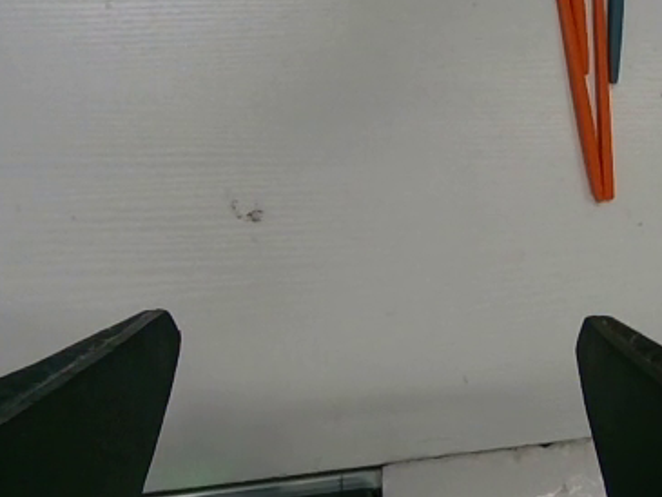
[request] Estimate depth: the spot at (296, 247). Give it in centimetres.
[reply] 36.1
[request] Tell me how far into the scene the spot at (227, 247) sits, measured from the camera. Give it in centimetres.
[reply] 35.7
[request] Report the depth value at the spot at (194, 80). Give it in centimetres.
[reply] 34.7
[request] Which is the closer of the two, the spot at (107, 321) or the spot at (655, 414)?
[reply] spot at (655, 414)
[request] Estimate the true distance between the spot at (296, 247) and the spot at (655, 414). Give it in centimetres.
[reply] 26.9
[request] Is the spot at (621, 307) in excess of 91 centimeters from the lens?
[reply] No.
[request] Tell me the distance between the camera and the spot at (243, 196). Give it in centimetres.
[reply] 35.6
